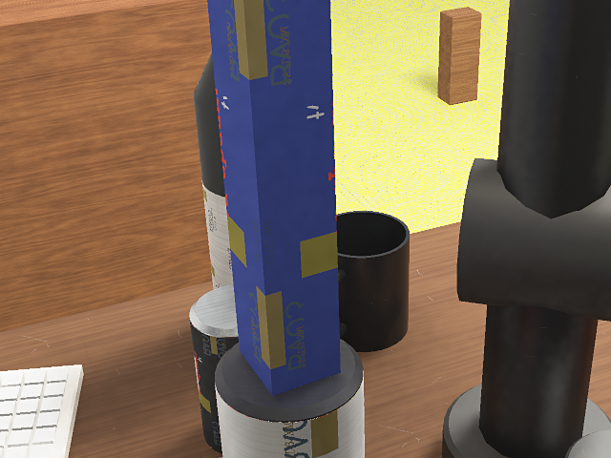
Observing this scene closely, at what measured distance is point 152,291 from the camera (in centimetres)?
225.8

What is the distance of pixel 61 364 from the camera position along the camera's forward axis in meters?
0.840

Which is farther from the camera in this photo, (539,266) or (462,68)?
(462,68)

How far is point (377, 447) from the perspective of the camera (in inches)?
28.81

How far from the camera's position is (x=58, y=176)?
203.8 cm

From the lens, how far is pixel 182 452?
73.5 centimetres

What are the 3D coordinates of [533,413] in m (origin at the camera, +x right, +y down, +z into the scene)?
(0.155, 0.126, 0.639)

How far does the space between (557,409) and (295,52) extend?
0.372 m

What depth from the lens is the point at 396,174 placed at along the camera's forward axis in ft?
9.901

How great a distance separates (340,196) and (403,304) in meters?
2.070

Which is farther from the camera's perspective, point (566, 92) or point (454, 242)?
point (454, 242)

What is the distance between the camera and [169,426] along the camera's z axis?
0.763 meters

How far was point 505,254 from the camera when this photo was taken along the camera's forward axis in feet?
1.889

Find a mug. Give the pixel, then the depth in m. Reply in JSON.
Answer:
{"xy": [372, 280], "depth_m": 0.802}

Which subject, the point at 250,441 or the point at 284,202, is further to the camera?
the point at 250,441

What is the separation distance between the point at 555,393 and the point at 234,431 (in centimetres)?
26.9

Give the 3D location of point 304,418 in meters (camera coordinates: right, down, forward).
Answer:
(-0.001, 0.088, 0.435)

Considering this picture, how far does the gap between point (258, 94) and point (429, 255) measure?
632 millimetres
